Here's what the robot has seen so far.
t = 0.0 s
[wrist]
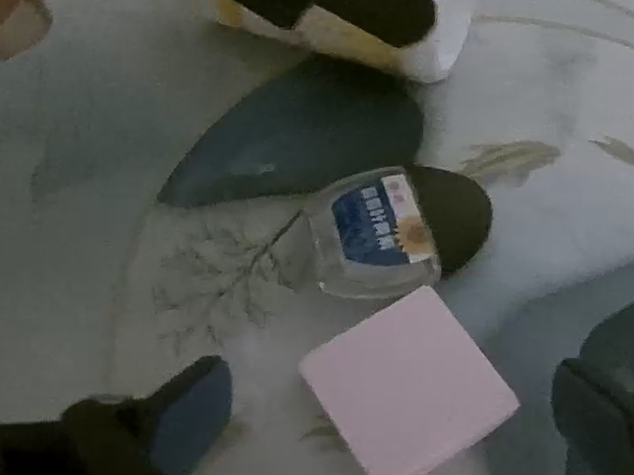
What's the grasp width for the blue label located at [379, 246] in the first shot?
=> 0.9 inches.
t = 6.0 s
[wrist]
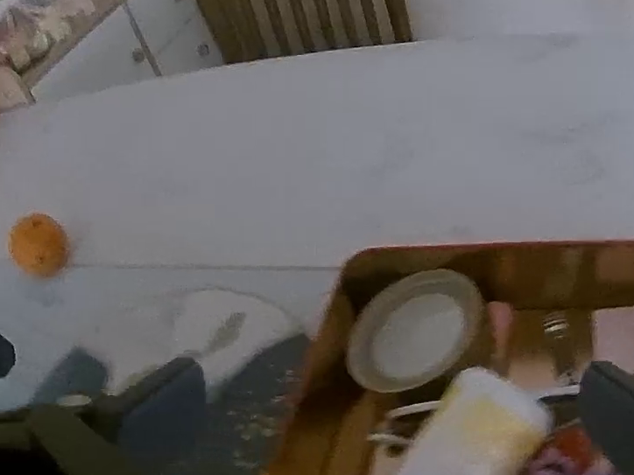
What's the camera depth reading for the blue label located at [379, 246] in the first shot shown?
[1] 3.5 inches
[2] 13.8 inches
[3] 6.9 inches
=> [3]
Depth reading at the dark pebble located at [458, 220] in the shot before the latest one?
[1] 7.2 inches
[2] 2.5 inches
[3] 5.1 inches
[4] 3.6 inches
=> [1]
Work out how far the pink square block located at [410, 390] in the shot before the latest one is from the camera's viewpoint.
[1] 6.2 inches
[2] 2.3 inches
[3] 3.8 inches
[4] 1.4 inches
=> [1]
